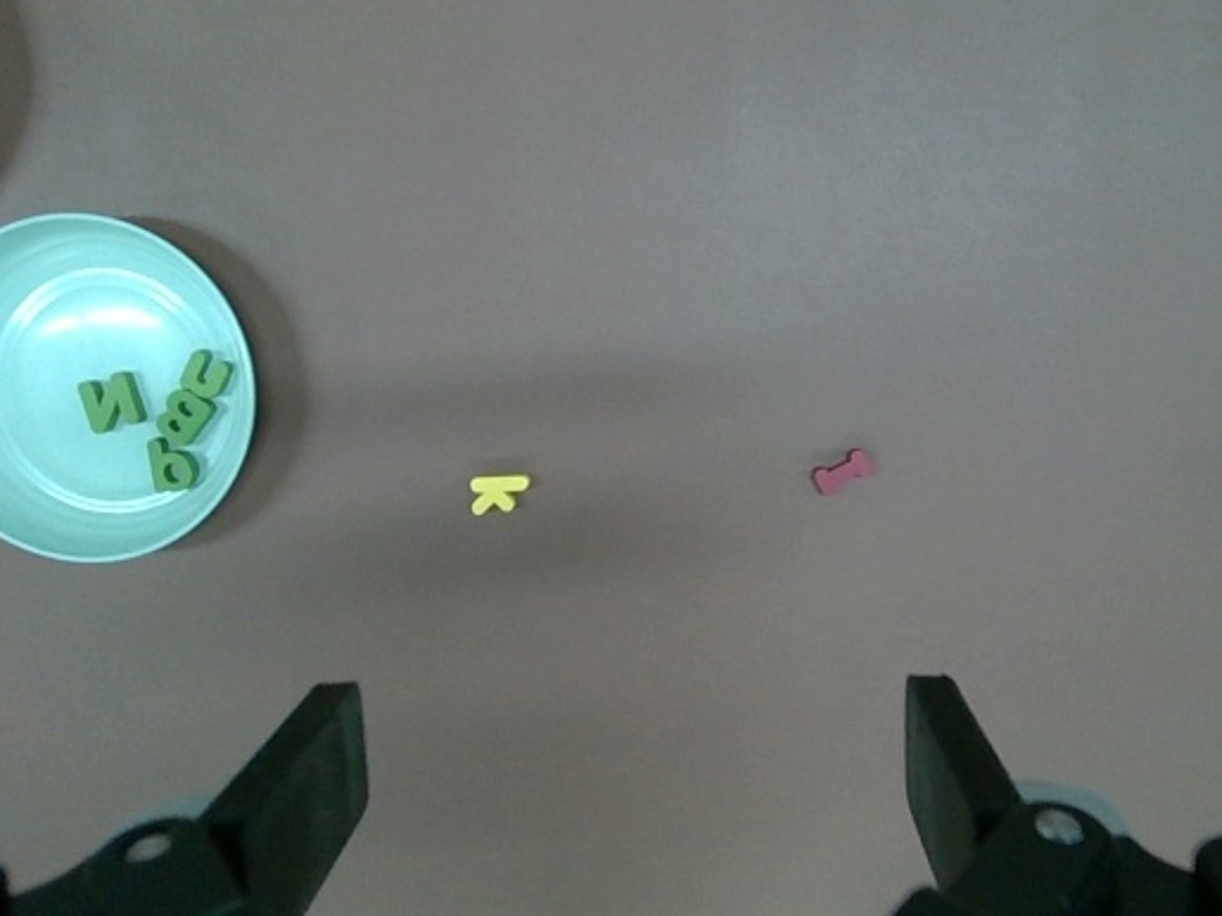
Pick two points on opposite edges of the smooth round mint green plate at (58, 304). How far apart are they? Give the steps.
Physical size ≈ 19.6 cm
Opposite edges: (94, 217), (94, 561)
Apparent size = 561 − 217 = 344 px
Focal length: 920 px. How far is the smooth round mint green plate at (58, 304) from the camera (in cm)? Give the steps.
Depth = focal length × physical size ÷ apparent size = 920 × 19.6 ÷ 344 = 52.4 cm
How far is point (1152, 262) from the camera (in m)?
0.517
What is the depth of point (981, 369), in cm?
52.5
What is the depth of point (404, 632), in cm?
54.7
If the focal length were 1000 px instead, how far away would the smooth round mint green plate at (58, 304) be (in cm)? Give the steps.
Depth = focal length × physical size ÷ apparent size = 1000 × 19.6 ÷ 344 = 57.0 cm
